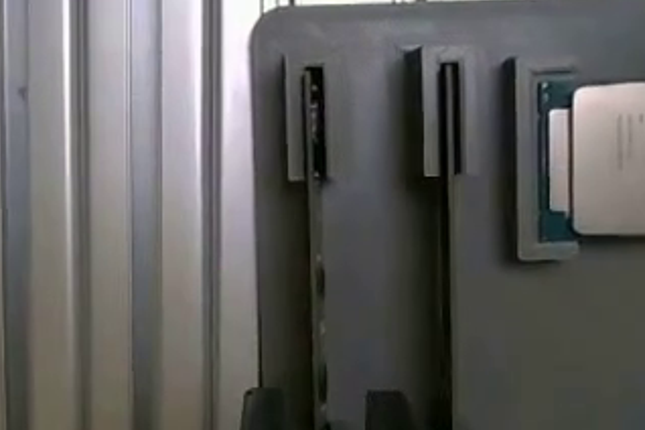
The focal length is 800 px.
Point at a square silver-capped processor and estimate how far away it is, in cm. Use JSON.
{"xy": [637, 130], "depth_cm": 22.0}
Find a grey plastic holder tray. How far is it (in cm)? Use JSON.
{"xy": [629, 360], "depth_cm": 23.8}
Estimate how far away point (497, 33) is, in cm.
23.3
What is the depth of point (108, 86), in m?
0.25
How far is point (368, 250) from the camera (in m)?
0.24
